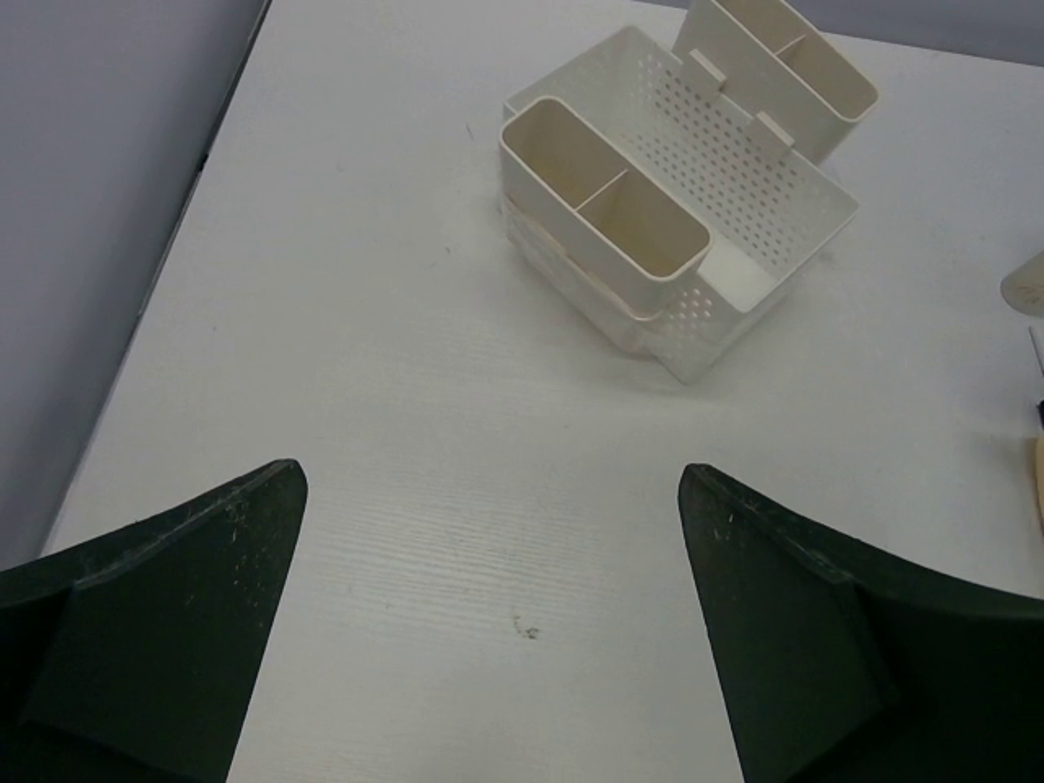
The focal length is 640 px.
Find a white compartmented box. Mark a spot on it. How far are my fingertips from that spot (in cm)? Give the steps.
Where the fingertips would meet: at (491, 474), depth ≈ 14.9 cm
White compartmented box: at (664, 199), depth ≈ 32.3 cm
Ahead = object depth − fingertip depth = 32.3 − 14.9 = 17.4 cm
Right of the fingertips ≈ 8.1 cm
Down from the fingertips ≈ -11.9 cm
Total distance = √(ahead² + right² + down²) = √(17.4² + 8.1² + (-11.9)²) = 22.6 cm
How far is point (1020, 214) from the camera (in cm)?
50.6
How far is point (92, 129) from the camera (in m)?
0.421
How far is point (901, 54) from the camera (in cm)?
57.0
